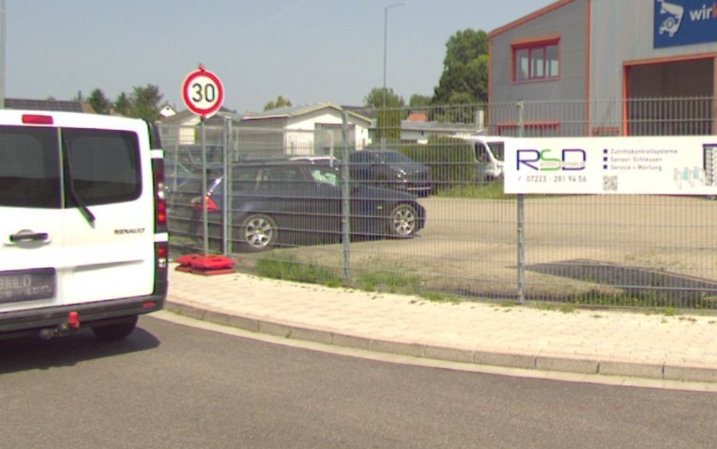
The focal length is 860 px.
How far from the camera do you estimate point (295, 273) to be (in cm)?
1129

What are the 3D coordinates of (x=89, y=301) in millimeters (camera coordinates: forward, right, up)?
(6857, -1902, -527)

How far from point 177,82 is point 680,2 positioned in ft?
67.8

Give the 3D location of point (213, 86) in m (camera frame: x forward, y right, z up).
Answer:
(12.12, -1.89, 1.82)

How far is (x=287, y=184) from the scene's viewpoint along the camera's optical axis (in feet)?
37.3

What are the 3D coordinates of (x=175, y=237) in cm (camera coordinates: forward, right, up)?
(735, -142, -9)

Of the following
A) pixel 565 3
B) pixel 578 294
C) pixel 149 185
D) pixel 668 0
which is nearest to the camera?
pixel 149 185

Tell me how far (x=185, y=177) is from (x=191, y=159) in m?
0.15

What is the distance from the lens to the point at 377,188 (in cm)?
1004

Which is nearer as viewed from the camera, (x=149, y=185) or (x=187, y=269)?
(x=187, y=269)

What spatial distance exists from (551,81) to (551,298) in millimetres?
25035

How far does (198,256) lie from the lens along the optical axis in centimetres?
755

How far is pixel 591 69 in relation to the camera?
30.9m

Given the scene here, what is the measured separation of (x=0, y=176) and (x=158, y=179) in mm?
1587

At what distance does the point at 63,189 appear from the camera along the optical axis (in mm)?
9179

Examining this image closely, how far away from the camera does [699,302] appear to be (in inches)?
332

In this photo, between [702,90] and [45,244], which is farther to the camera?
[702,90]

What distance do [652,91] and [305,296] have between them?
26807mm

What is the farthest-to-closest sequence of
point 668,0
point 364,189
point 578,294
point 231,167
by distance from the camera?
1. point 668,0
2. point 231,167
3. point 364,189
4. point 578,294

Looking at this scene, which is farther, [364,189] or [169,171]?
[364,189]

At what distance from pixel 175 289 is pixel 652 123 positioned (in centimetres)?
2941

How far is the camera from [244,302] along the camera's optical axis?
32.1 ft

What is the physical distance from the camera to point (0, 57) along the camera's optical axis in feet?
75.3
